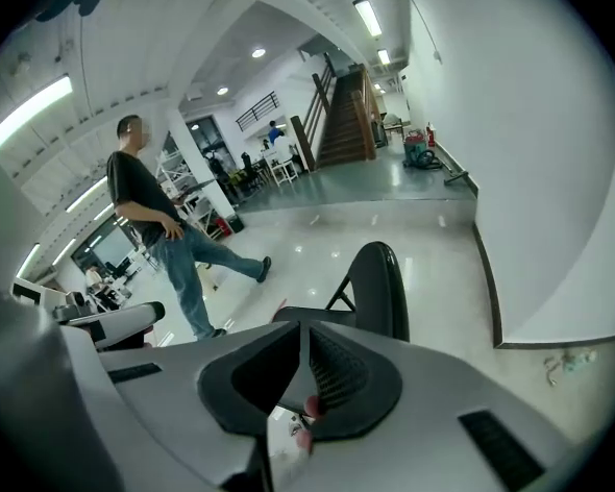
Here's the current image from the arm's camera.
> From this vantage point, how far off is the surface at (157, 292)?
2.290 m
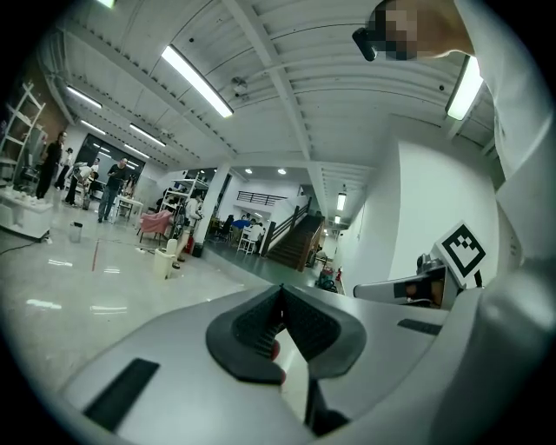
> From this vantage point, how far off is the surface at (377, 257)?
1.245 m
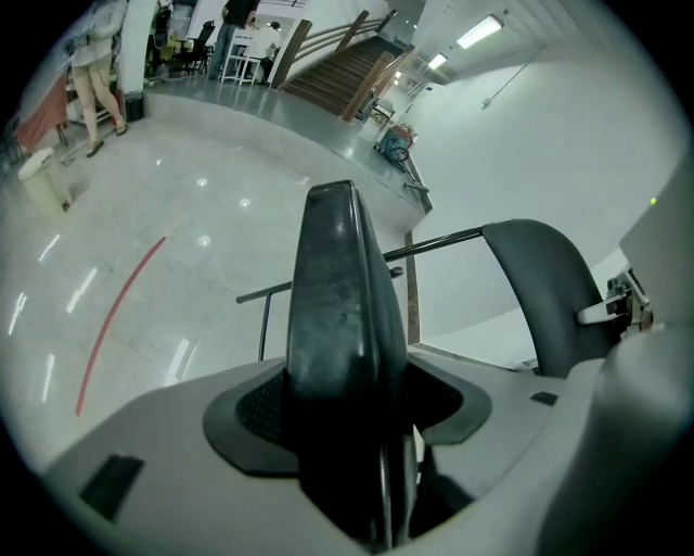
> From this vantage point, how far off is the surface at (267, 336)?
0.628 m
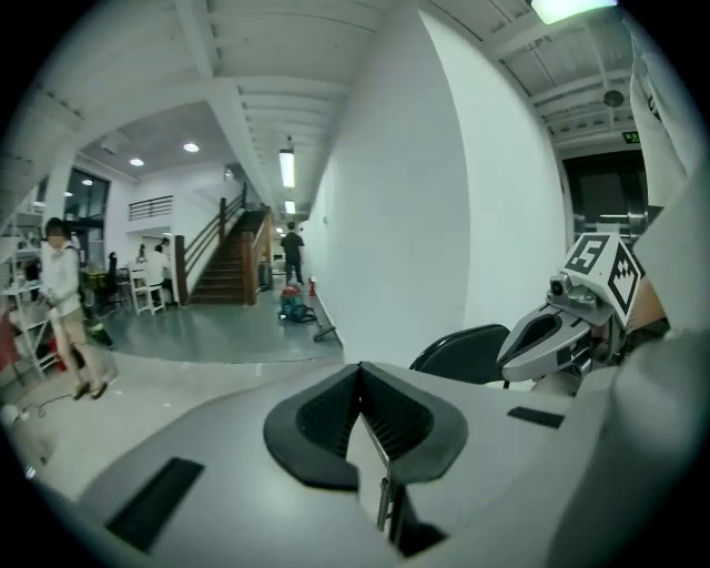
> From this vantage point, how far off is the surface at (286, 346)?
1.534 m
